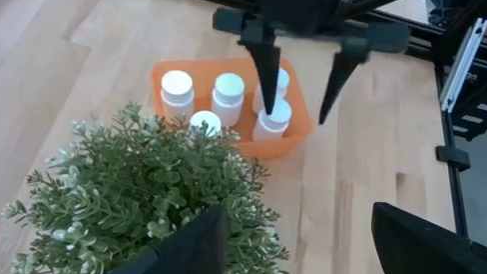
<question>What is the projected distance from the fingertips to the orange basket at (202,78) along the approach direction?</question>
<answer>About 36.6 cm along the axis.</answer>
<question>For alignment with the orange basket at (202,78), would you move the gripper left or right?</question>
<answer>That's left.</answer>
